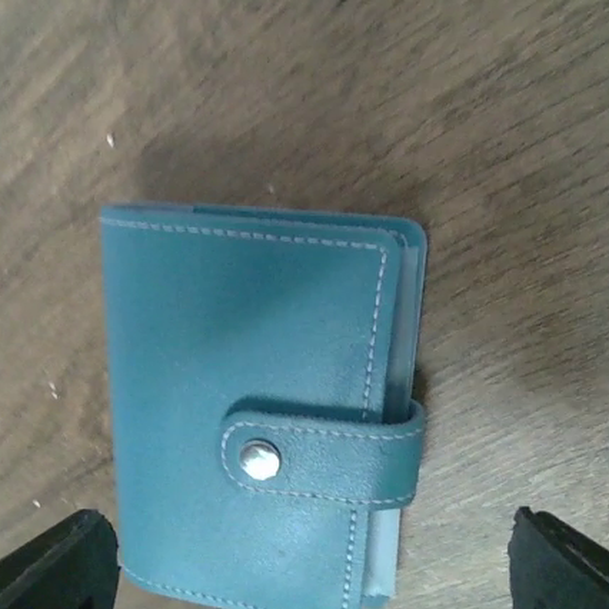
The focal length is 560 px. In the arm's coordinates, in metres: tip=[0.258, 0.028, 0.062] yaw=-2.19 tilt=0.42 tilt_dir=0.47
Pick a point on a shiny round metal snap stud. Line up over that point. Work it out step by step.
Shiny round metal snap stud: at (260, 461)
Where the gripper would land: (364, 467)
Gap right in the image ≈ -0.023 m
Gap up in the image ≈ 0.000 m
Image right, in the arm's axes = (cos(yaw), sin(yaw)) = (cos(-2.19), sin(-2.19)) = (-0.580, -0.814)
Image up, in the arm's axes = (-sin(yaw), cos(yaw)) = (0.814, -0.580)
Move = gap right * image right + gap up * image up = -0.023 * (-0.580, -0.814) + 0.000 * (0.814, -0.580) = (0.013, 0.019) m
Goal = tip + move = (0.258, 0.028) + (0.013, 0.019) = (0.271, 0.047) m
Distance to move = sqrt(0.013^2 + 0.019^2) = 0.023 m
Lined up already (within 0.02 m)? 0.023 >= 0.02, so no
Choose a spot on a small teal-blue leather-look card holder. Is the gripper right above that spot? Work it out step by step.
Small teal-blue leather-look card holder: at (235, 358)
Where the gripper would land: (364, 467)
Gap right in the image ≈ -0.031 m
Gap up in the image ≈ 0.022 m
Image right, in the arm's axes = (cos(yaw), sin(yaw)) = (cos(-2.19), sin(-2.19)) = (-0.580, -0.814)
Image up, in the arm's axes = (-sin(yaw), cos(yaw)) = (0.814, -0.580)
Move = gap right * image right + gap up * image up = -0.031 * (-0.580, -0.814) + 0.022 * (0.814, -0.580) = (0.036, 0.012) m
Goal = tip + move = (0.258, 0.028) + (0.036, 0.012) = (0.294, 0.040) m
Distance to move = sqrt(0.036^2 + 0.012^2) = 0.038 m
Lined up (within 0.02 m)? 0.038 >= 0.02, so no
